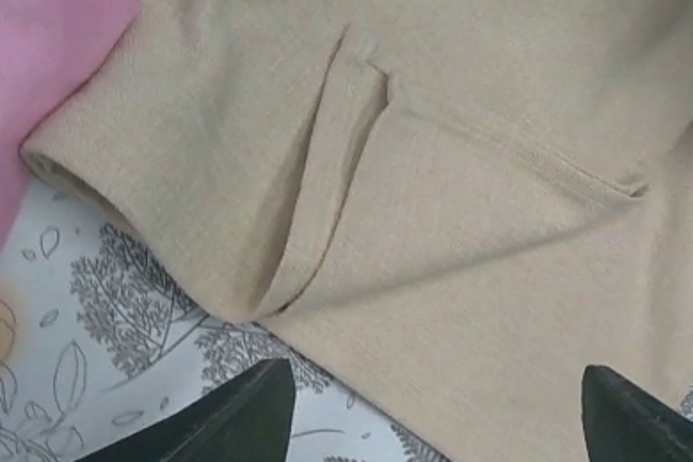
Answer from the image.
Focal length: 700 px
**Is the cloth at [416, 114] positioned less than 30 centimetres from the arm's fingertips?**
Yes.

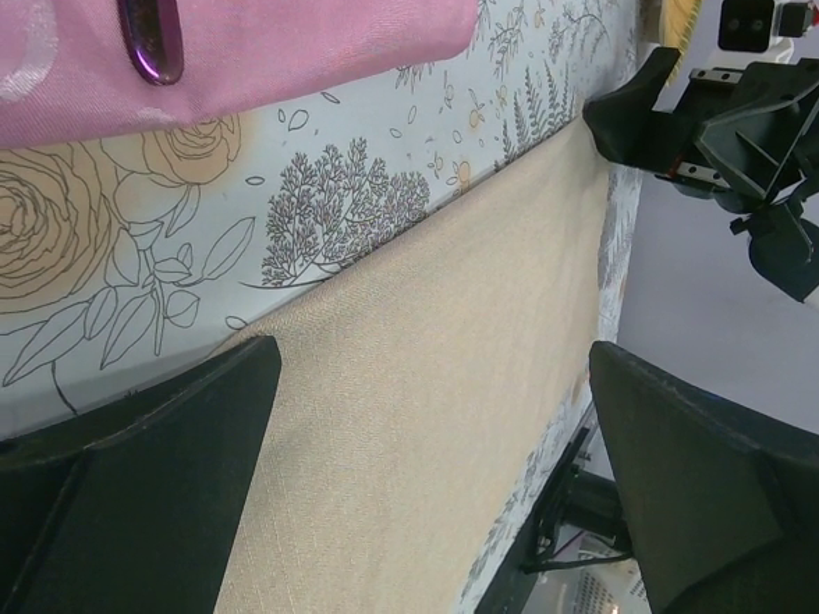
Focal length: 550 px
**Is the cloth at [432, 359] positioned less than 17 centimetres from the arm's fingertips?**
Yes.

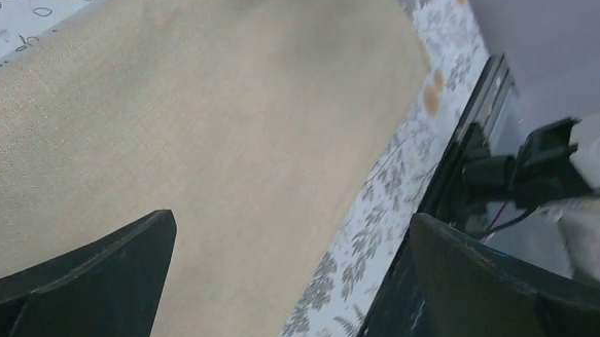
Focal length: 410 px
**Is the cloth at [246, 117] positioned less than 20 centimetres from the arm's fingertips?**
Yes.

